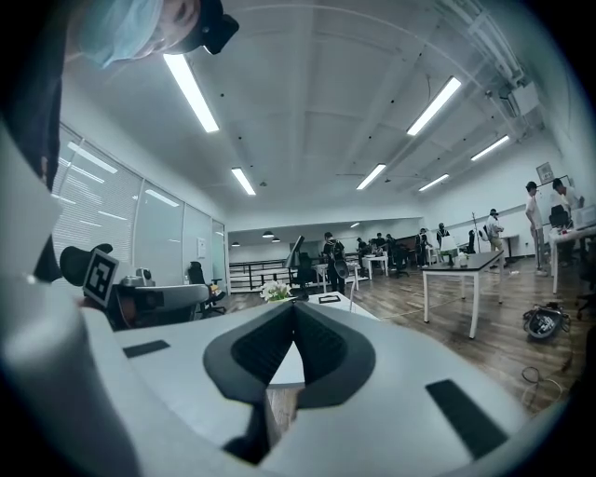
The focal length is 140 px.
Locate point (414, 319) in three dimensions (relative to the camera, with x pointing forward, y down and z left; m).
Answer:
(1.475, 1.182, -1.650)

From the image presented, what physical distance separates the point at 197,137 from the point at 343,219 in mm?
4864

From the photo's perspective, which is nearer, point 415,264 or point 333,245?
point 333,245

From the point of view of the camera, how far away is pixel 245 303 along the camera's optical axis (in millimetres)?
3240

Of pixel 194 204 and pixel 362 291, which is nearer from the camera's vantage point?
pixel 194 204

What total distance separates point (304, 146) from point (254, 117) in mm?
1403

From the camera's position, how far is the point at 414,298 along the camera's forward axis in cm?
211.2

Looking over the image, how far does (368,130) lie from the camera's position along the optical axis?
2534mm

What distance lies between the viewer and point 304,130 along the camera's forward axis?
2.65 meters

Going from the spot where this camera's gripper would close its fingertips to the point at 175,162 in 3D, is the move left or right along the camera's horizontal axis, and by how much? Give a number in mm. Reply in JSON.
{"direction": "left", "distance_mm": 2554}

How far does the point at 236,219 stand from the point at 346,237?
436.7 centimetres

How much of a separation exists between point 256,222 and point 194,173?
2.45 metres

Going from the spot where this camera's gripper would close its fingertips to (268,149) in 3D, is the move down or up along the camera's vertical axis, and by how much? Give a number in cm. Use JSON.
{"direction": "up", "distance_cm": 219.7}

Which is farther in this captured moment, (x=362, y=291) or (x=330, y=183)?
(x=330, y=183)

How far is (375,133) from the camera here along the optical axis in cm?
261.6

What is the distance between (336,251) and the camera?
318.6 cm

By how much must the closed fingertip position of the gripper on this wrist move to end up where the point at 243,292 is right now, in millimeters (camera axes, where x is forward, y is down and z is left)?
(4251, 1839, 1840)

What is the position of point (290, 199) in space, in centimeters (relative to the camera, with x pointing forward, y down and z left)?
(492.1, -128.9, 30.1)

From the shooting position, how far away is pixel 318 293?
3.50m

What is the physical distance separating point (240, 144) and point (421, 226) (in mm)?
6856

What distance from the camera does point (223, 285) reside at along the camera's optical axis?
388.4 centimetres

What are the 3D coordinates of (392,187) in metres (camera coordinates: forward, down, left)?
(4.838, -1.923, -3.754)

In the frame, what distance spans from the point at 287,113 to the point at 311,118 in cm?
51.5

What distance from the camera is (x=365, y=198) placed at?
5077 millimetres

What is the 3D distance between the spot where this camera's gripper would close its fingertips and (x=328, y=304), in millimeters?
899
